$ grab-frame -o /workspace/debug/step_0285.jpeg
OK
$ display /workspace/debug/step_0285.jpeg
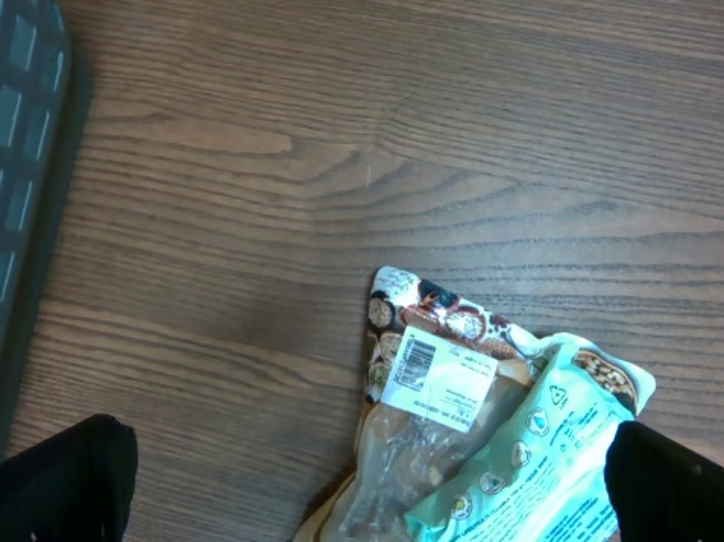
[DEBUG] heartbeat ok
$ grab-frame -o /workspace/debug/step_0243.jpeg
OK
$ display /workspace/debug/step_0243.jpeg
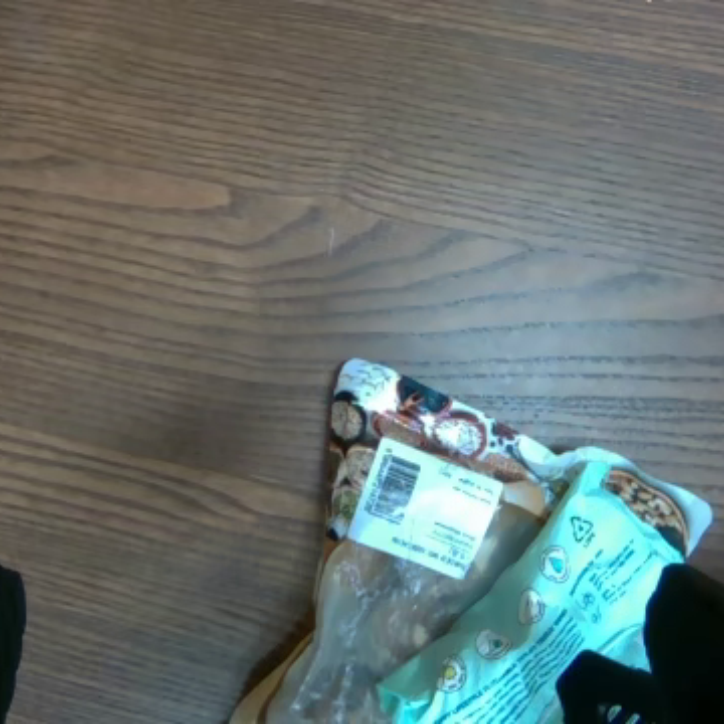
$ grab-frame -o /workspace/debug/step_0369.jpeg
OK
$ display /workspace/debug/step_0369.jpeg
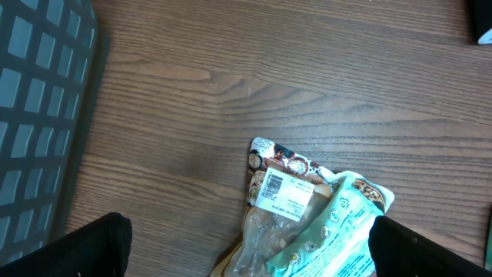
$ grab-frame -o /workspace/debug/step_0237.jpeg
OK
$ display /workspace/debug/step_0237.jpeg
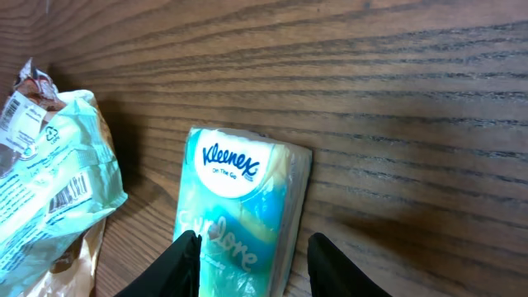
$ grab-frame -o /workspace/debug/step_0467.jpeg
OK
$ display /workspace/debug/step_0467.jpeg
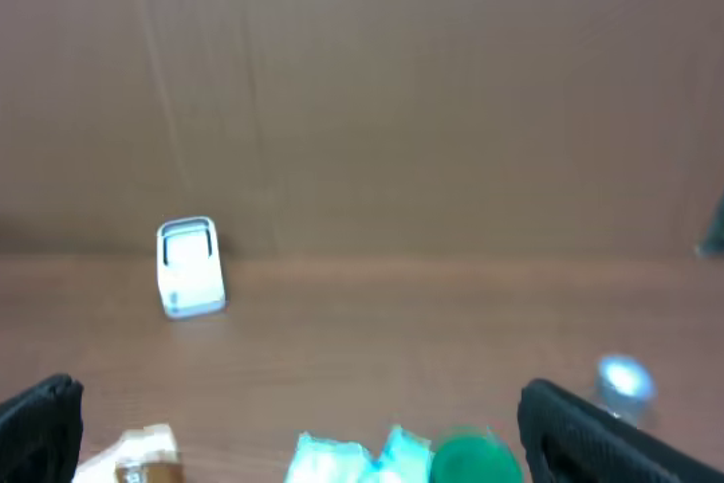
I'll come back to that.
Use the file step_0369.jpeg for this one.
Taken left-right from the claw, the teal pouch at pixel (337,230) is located 3.2 inches to the right.
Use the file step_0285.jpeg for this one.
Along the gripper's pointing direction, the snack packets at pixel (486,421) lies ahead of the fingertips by 4.5 inches.
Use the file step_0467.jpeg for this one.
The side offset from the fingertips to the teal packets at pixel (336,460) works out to 0.8 inches to the right.
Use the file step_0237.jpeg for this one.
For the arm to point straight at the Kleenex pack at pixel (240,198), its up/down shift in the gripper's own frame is 0.4 inches up.
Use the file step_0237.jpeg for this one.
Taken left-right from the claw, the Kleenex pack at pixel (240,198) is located 0.3 inches to the left.
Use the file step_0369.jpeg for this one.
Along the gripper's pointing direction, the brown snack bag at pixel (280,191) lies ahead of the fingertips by 4.9 inches.
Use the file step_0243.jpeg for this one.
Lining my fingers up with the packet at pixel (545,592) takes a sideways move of 3.0 inches to the right.
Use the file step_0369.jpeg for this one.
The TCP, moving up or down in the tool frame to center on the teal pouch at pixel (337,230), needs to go 4.0 inches down.
